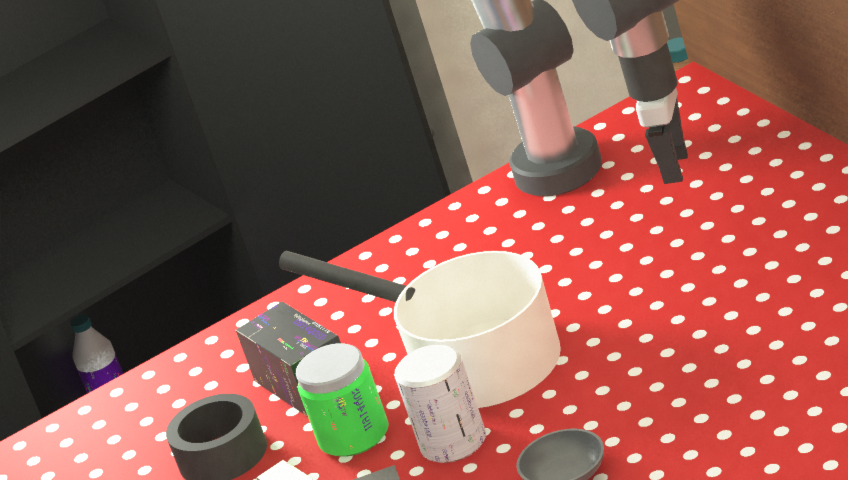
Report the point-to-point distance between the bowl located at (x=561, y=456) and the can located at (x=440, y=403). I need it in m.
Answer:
About 0.14 m.
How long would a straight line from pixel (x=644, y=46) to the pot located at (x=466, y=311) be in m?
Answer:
About 0.38 m.
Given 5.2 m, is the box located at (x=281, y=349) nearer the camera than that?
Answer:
Yes.
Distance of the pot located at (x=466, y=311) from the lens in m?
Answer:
About 3.46 m.
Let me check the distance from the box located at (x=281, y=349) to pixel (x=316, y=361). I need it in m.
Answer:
About 0.10 m.
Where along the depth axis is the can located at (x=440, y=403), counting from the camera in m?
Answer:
About 3.22 m.
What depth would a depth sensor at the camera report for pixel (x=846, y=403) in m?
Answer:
About 3.16 m.
